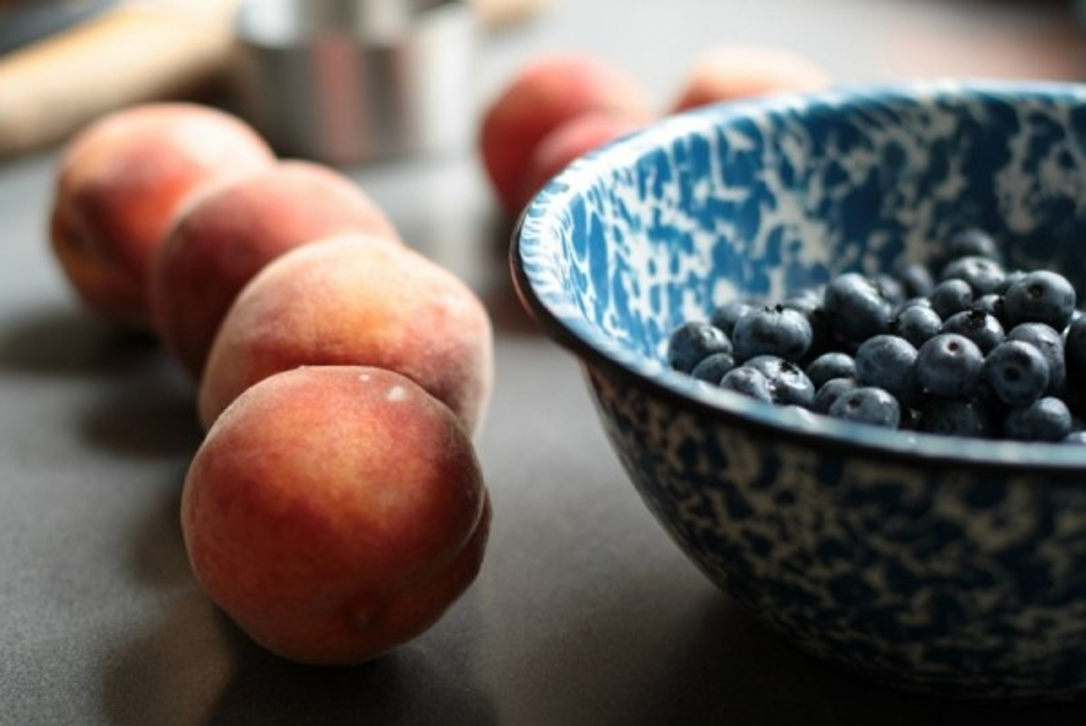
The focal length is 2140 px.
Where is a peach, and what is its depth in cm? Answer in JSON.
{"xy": [333, 511], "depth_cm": 45.7}
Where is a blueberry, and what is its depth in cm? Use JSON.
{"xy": [956, 417], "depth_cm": 45.4}
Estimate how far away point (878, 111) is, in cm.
57.1
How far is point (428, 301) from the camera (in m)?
0.531
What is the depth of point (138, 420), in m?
0.605
